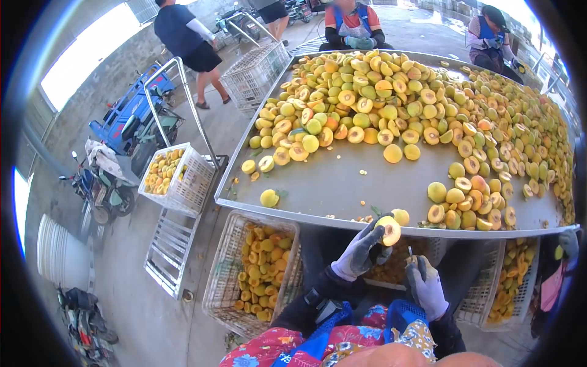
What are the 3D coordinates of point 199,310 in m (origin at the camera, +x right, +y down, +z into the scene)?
(-0.662, 0.834, 0.864)

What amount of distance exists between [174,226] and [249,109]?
3.330 feet

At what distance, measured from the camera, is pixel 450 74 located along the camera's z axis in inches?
27.17

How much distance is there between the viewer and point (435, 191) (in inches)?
17.61

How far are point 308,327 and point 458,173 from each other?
0.61 meters

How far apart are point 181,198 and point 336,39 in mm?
1461

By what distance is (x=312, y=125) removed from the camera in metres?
0.65

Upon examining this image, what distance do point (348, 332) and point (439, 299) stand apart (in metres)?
0.19

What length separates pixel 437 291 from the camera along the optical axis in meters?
0.24

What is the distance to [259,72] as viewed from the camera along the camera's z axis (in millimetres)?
1000

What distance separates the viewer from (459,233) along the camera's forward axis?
348 millimetres

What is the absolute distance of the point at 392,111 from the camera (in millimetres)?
587

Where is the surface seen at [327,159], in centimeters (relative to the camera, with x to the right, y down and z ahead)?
(9.0, -7.9, 65.2)

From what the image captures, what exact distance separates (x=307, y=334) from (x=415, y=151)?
601mm

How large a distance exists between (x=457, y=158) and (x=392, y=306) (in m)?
0.55

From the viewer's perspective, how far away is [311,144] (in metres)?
0.65

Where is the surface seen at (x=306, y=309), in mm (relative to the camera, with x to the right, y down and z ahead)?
(10, 275, 336)

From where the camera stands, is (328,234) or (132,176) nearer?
(328,234)

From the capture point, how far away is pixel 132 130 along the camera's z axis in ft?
4.56
